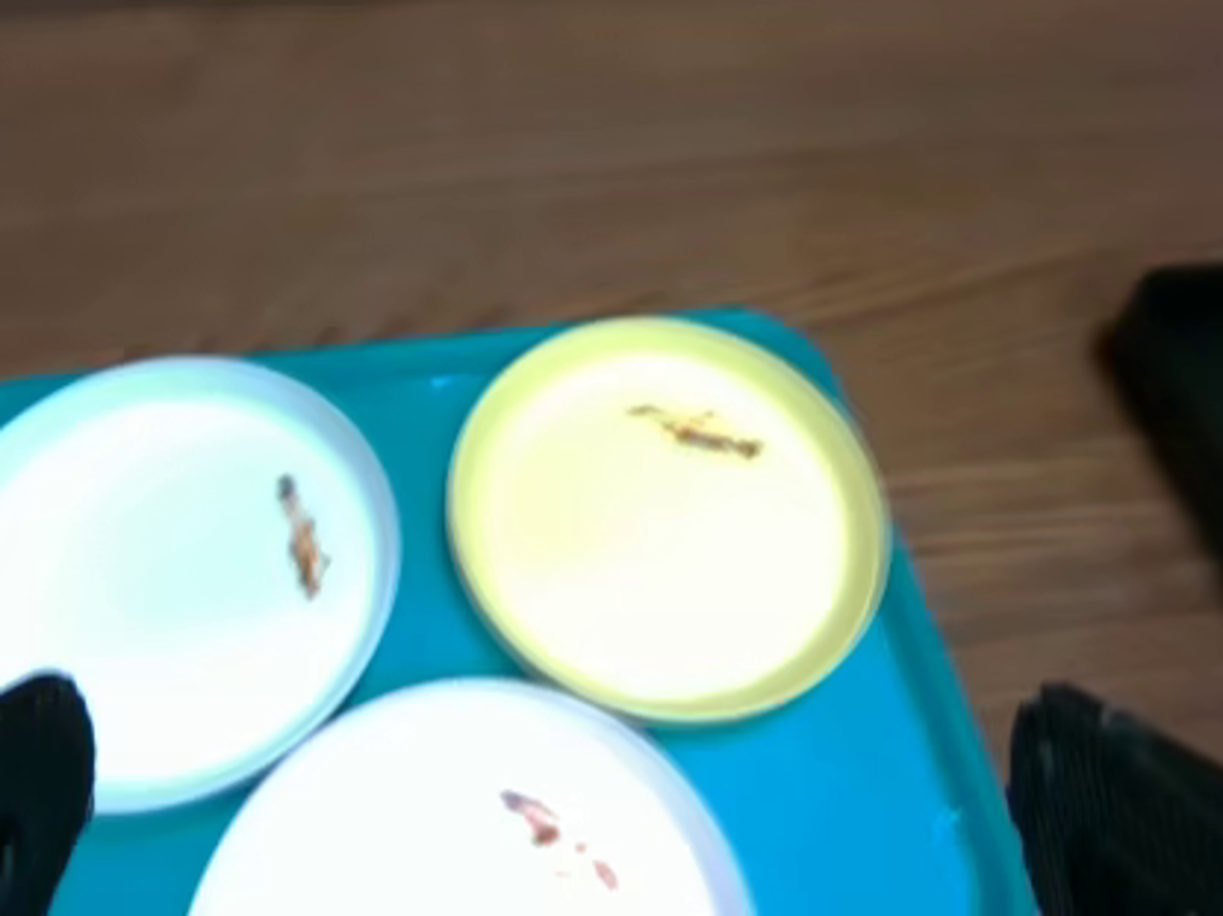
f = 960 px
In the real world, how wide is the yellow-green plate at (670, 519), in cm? 18.9
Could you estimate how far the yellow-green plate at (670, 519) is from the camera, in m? 0.426
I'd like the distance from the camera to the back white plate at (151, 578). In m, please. 0.389
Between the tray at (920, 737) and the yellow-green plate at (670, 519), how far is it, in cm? 13.4
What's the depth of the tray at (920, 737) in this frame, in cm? 38.5
